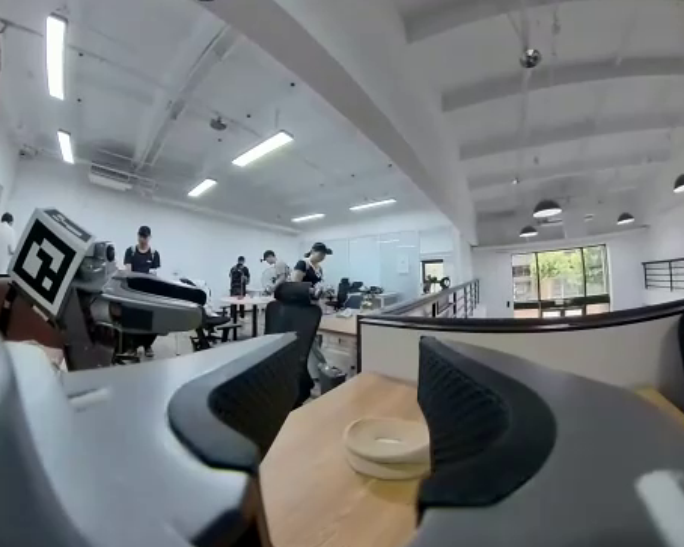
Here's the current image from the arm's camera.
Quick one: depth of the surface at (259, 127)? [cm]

328.0

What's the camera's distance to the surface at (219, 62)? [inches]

65.4

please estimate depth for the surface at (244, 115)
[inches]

115.1

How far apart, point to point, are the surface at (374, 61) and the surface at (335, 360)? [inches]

140.3

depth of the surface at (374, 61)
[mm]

1039

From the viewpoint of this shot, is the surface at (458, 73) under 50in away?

No

